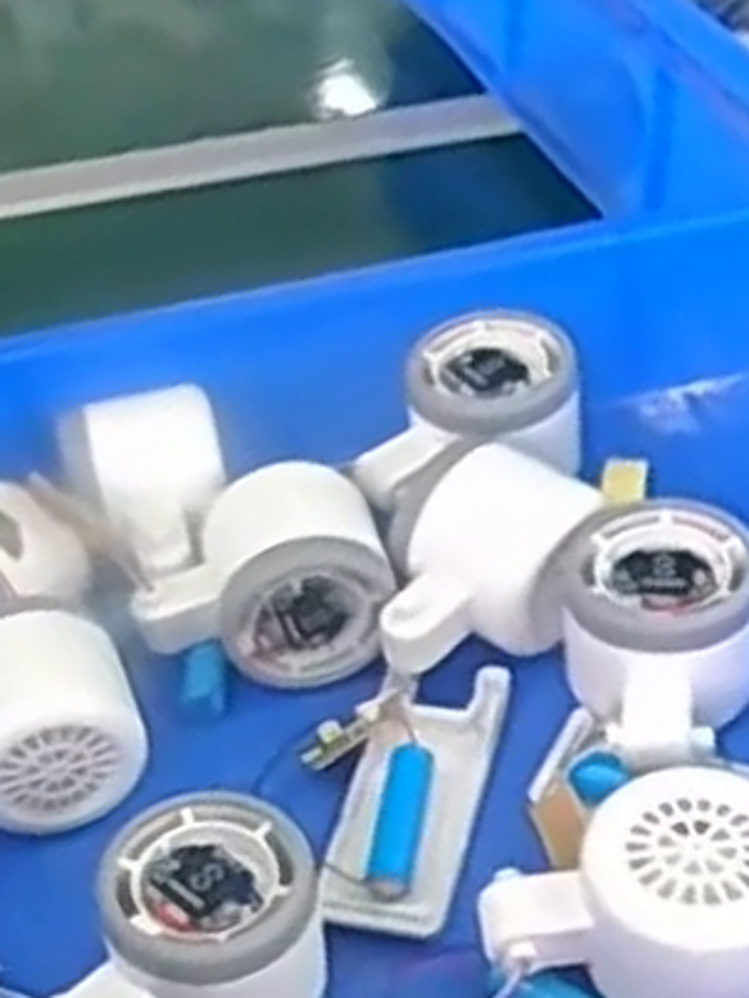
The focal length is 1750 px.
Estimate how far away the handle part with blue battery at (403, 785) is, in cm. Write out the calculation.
Edges: (489, 665), (408, 938)
Real size: about 8.7 cm
Size in pixels = sqrt((489 - 408)^2 + (938 - 665)^2) = 285 px
Distance from the camera = focal length * real size / size in pixels = 1750 * 8.7 / 285 = 53.4 cm
